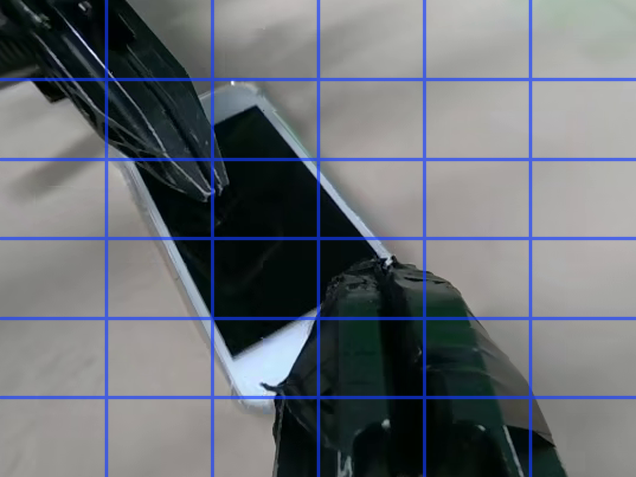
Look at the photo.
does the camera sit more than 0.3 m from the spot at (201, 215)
no
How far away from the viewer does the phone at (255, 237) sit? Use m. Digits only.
0.151
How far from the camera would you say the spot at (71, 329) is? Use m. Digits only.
0.144
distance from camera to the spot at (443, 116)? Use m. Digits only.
0.173
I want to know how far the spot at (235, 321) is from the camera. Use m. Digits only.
0.139
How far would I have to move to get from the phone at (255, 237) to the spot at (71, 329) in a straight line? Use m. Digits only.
0.062
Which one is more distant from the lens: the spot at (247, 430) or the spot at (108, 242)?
spot at (108, 242)
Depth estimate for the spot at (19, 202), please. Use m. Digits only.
0.169
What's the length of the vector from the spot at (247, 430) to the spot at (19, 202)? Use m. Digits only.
0.118
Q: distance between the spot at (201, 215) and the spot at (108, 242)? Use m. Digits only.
0.032
